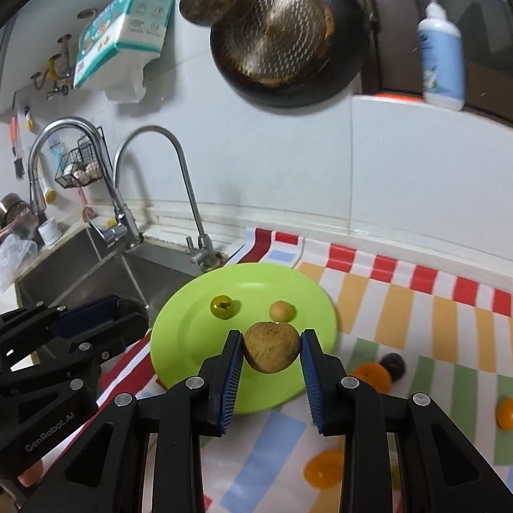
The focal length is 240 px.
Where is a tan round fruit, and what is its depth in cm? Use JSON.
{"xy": [271, 344], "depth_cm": 10.9}
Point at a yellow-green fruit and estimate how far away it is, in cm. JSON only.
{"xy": [220, 303], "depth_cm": 28.8}
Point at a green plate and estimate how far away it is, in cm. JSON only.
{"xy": [188, 334], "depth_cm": 28.3}
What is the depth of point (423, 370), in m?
0.212
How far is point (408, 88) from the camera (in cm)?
23.5
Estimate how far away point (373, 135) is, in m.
0.259
